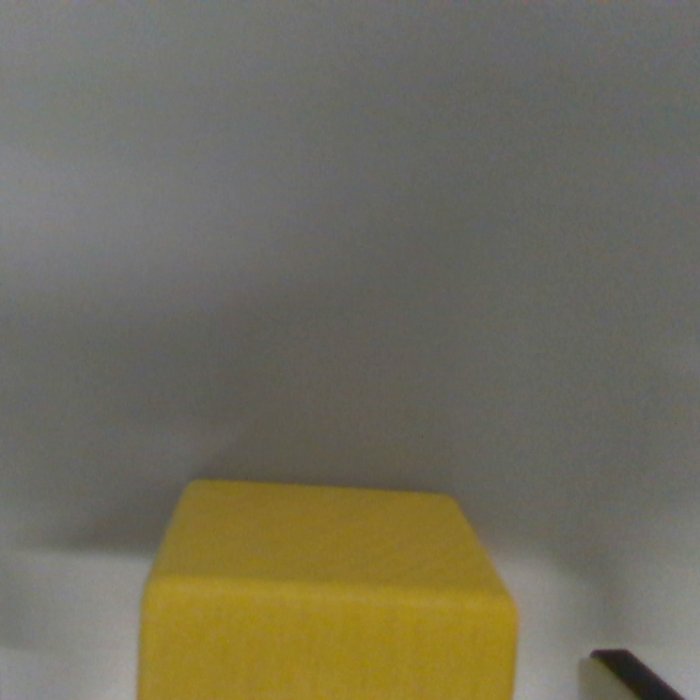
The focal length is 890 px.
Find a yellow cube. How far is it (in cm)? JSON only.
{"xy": [290, 591], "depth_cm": 10.2}
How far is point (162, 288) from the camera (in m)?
0.137
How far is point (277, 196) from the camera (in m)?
0.135
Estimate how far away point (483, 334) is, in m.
0.138
